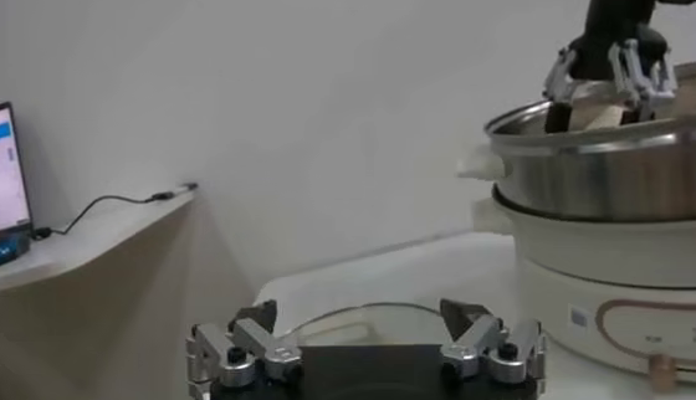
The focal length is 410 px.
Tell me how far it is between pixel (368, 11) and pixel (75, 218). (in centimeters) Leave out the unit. 67
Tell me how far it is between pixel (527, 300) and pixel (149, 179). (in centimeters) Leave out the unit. 66
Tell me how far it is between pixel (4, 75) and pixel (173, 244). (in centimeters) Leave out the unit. 42
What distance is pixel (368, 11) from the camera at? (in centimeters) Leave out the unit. 68
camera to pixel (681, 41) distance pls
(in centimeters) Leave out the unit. 65
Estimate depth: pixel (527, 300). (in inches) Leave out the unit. 17
